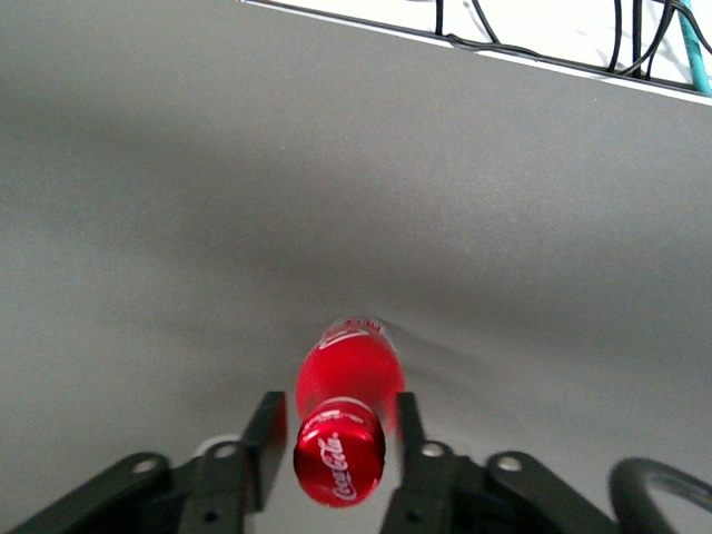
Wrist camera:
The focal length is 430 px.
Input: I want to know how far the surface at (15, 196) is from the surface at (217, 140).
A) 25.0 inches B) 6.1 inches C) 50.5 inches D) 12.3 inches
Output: B
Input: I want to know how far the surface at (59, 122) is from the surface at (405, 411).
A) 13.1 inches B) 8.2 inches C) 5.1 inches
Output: A
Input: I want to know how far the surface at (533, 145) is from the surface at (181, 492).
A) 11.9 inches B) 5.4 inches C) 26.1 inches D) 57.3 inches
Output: A
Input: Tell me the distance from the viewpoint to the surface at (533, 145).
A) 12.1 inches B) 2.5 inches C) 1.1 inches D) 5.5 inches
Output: A
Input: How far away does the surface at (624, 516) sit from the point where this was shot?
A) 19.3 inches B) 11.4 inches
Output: B
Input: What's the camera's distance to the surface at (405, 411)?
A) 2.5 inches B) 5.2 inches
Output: B
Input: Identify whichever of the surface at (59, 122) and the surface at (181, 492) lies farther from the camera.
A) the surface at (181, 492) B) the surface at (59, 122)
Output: B
